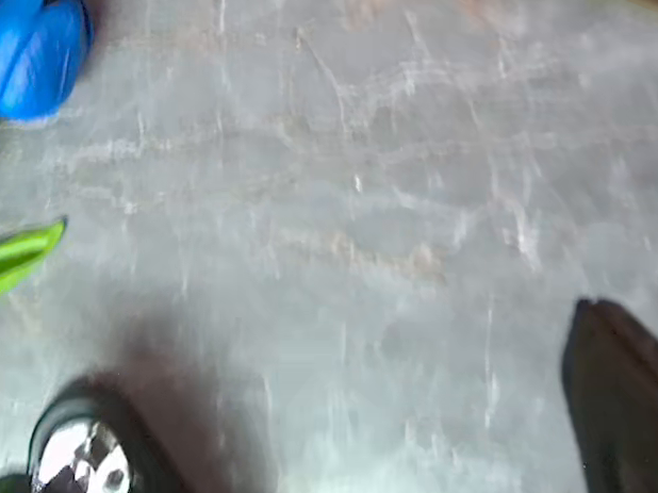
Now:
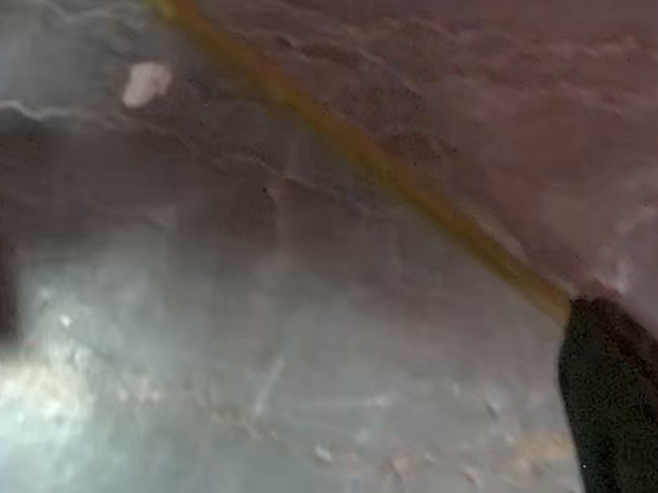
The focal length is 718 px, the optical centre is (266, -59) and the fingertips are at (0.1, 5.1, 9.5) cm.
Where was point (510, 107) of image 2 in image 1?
out of view
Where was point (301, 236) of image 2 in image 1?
out of view
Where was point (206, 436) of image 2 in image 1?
[202, 47]
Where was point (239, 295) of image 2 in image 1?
out of view
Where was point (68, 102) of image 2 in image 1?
out of view
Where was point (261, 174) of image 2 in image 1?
out of view
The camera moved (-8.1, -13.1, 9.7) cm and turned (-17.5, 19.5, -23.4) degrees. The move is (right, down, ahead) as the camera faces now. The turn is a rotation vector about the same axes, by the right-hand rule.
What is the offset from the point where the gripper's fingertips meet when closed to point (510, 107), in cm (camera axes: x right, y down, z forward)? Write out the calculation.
Same point in image 1: out of view, so can't triangulate
Depth ≈ 10.9 cm
Right of the camera ≈ 3.7 cm
Down from the camera ≈ 2.3 cm
Offset = (right, down, depth) - fingertips = (3.7, 2.3, 10.9) - (0.1, 5.1, 9.5) = (3.6, -2.8, 1.4) cm
Would the fingertips close on that exact spot? no
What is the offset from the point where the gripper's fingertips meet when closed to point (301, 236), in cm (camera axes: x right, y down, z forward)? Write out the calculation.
Same point in image 1: out of view, so can't triangulate
Depth ≈ 10.8 cm
Right of the camera ≈ 0.5 cm
Down from the camera ≈ 4.1 cm
Offset = (right, down, depth) - fingertips = (0.5, 4.1, 10.8) - (0.1, 5.1, 9.5) = (0.4, -1.0, 1.3) cm
Would the fingertips close on that exact spot? no
